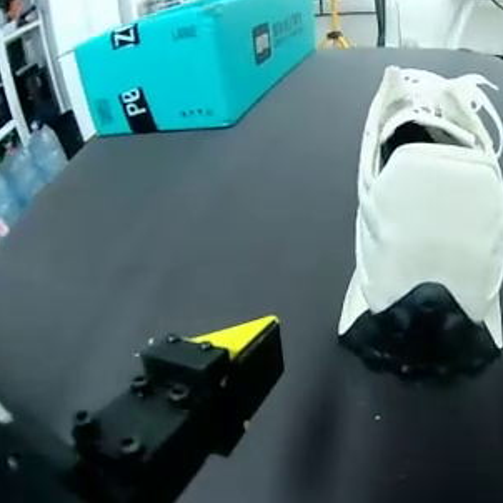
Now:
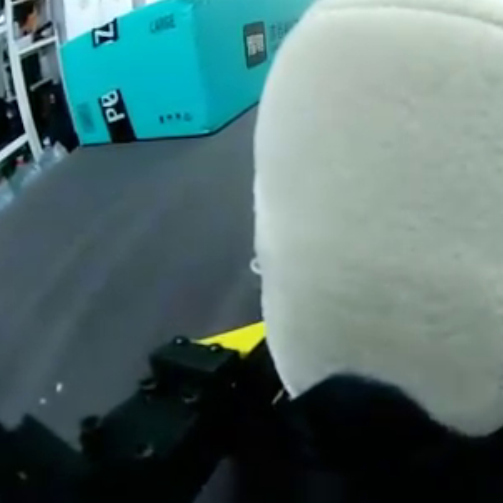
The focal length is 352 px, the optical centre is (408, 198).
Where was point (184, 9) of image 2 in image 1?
[205, 21]
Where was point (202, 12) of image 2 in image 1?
[221, 23]
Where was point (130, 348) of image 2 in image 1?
[212, 303]
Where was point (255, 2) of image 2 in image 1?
[261, 5]
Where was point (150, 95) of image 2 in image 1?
[172, 93]
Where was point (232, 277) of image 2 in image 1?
[282, 245]
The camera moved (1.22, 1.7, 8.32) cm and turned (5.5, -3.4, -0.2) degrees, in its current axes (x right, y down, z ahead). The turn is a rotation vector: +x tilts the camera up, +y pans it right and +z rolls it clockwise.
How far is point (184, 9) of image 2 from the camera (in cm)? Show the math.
Match in image 1: (205, 21)
Lens distortion: too large to triangulate
Depth: about 25.1 cm
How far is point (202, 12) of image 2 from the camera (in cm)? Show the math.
Match in image 1: (221, 23)
Lens distortion: too large to triangulate
Depth: about 27.0 cm
